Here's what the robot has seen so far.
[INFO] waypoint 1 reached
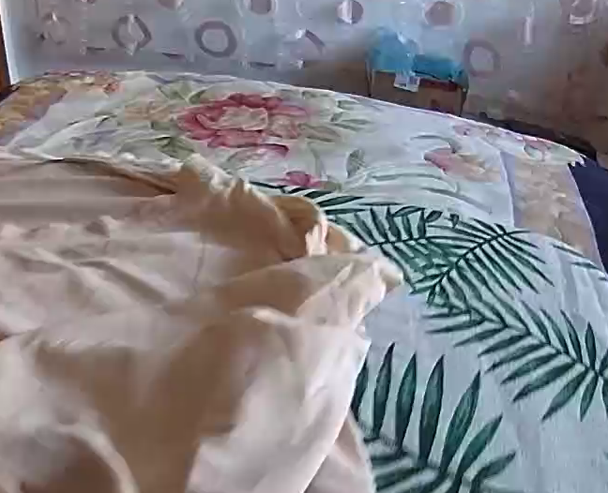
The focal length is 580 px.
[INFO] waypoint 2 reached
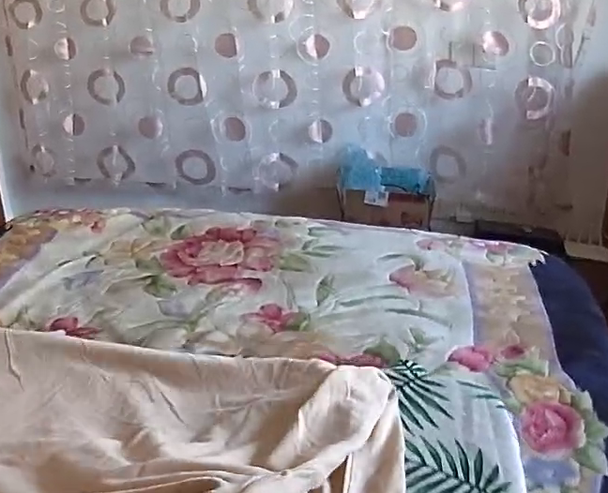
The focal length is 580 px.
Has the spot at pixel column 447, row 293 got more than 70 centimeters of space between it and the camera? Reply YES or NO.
YES.
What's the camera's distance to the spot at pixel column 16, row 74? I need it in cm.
202.9
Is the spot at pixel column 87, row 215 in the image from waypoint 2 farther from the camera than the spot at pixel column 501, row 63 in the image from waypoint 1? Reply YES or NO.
NO.
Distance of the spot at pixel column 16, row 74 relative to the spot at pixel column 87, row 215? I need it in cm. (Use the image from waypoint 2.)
102.1
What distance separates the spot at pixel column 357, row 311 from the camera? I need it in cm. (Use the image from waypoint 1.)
22.4
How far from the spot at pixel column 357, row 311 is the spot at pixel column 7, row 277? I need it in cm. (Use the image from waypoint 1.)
16.3
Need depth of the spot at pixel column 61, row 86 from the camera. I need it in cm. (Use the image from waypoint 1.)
123.7
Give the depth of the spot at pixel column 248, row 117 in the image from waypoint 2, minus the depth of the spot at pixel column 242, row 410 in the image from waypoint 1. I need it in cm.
184.6
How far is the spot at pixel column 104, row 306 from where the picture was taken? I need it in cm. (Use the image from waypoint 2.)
106.6
